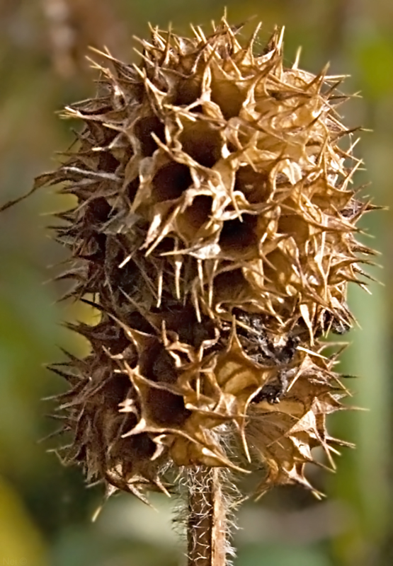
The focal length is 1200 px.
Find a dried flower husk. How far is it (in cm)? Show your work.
Position in the image: (205, 259)
Edges: (166, 489), (223, 18)
Apparent size = sqrt((223 - 166)**2 + (489 - 18)**2) = 474 px
True size ~ 4.1 cm
Depth = focal length * true size / apparent size = 1200 * 4.1 / 474 = 10.4 cm
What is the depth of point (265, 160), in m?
0.102
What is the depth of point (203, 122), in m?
0.102
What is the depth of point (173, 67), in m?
0.105
